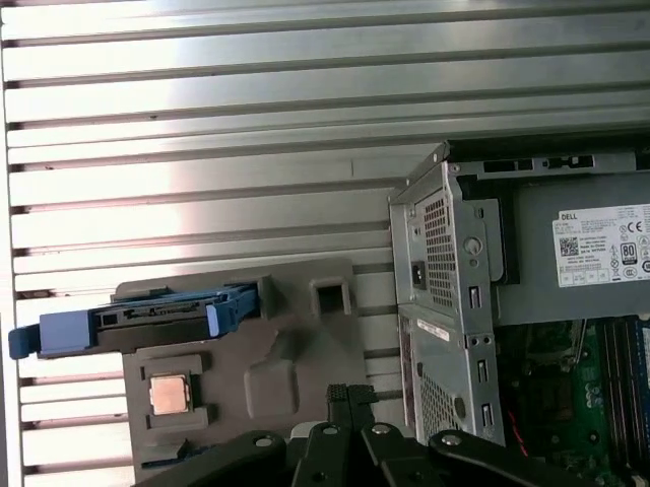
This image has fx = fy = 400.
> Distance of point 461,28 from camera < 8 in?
nope
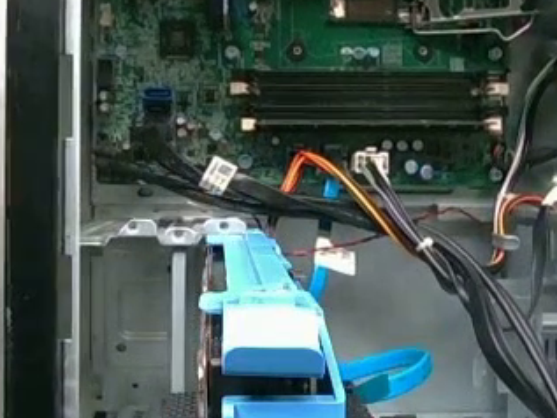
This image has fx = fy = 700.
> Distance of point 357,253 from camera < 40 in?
yep
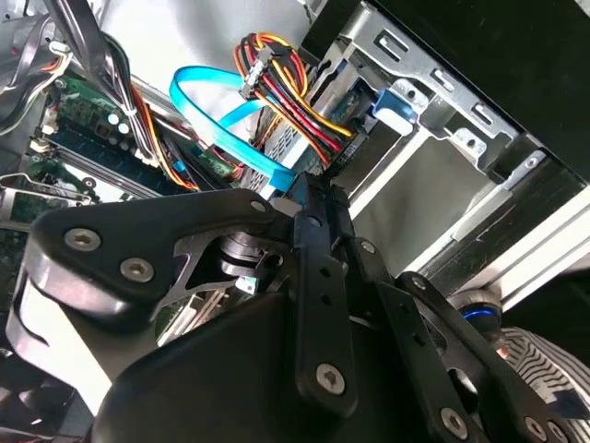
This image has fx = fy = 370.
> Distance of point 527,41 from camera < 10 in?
yep
